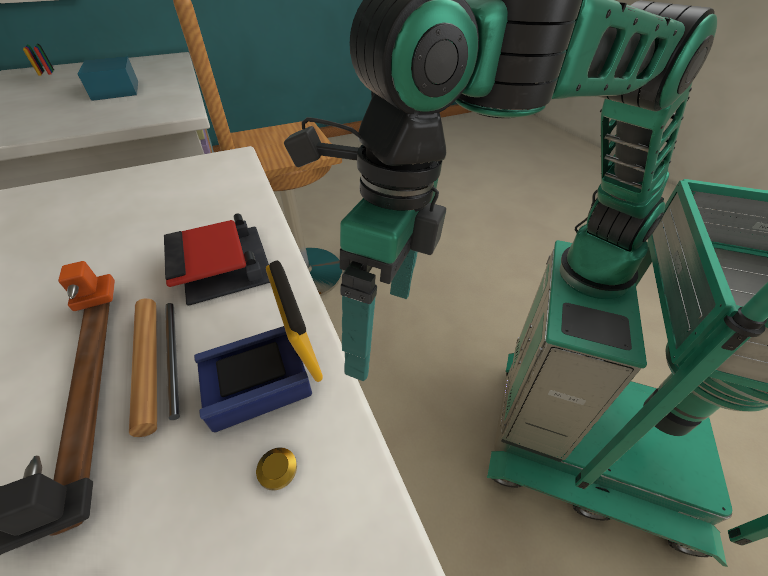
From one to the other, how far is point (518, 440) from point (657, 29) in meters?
1.11

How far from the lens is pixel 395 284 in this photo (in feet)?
1.56

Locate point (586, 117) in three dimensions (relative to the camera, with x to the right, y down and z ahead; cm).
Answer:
(183.8, -154.8, 335.9)

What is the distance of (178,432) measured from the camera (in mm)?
571

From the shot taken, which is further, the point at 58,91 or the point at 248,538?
the point at 58,91

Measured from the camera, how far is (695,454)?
1.19m

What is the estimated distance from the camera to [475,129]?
363.5 centimetres

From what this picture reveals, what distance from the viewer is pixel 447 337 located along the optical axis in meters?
1.81

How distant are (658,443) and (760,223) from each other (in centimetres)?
74.3

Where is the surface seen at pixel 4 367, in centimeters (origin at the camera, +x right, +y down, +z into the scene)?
(-67.3, 14.1, 65.6)

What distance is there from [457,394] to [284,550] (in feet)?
4.01

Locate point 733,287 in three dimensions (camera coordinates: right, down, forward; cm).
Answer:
(80.8, -0.1, 85.5)

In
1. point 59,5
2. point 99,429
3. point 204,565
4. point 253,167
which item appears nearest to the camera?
point 204,565

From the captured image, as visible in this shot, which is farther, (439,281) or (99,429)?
(439,281)

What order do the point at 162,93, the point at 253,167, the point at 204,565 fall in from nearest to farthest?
1. the point at 204,565
2. the point at 253,167
3. the point at 162,93

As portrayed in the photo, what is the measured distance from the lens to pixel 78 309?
71.3 cm

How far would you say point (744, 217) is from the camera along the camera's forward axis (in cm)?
90.5

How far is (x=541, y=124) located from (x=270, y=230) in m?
3.67

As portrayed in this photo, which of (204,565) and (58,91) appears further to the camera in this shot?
(58,91)

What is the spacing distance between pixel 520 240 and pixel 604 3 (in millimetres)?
2207

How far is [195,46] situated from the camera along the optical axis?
3.757ft

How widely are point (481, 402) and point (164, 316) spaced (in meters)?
1.26

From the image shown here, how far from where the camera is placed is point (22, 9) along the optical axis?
89.04 inches
